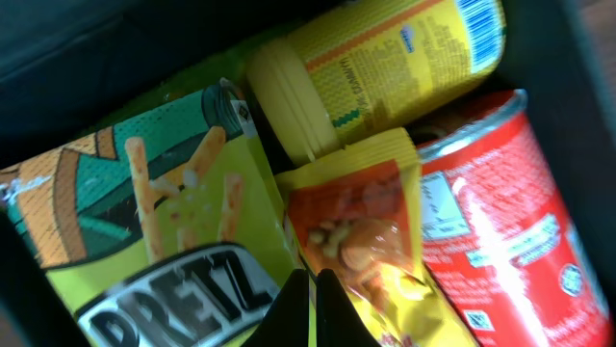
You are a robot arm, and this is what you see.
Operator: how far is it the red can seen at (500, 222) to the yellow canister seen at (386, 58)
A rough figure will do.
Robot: approx. 0.07 m
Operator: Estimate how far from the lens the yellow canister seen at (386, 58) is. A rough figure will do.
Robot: approx. 0.11 m
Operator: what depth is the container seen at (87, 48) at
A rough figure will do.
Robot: approx. 0.09 m
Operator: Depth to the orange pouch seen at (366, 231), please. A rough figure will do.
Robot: approx. 0.11 m
